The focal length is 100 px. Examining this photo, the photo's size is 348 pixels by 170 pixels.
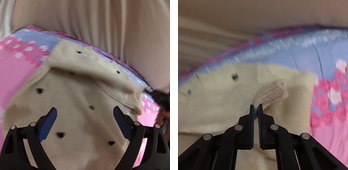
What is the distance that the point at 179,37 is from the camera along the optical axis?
0.23 m

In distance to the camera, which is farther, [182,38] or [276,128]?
[182,38]

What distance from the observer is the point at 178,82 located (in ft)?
1.59

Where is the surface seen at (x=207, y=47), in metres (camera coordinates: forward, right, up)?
(0.327, -0.213, 0.148)

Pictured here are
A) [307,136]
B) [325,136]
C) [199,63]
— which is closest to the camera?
[307,136]

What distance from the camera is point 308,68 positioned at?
22.8 cm

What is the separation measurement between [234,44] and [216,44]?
0.07 meters

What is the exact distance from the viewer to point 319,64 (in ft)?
0.72

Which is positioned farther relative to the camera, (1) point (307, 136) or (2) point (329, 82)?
(2) point (329, 82)

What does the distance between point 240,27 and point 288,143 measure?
1.032ft

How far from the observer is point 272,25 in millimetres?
281

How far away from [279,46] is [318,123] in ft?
0.81

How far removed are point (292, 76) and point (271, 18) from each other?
0.581ft

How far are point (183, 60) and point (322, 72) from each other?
1.816ft

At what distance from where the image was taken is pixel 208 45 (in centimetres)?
32.0

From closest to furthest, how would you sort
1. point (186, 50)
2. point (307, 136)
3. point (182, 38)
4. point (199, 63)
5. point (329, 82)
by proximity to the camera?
point (307, 136)
point (329, 82)
point (182, 38)
point (186, 50)
point (199, 63)

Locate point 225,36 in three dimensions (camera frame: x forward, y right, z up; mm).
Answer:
(298, -127, 166)

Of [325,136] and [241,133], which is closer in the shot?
[241,133]

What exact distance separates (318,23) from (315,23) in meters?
0.01

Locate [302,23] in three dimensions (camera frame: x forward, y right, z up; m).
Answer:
(0.270, 0.134, 0.203)

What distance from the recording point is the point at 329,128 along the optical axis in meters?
0.15

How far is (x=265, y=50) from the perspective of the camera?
31.5 cm

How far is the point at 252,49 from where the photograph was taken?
13.42 inches
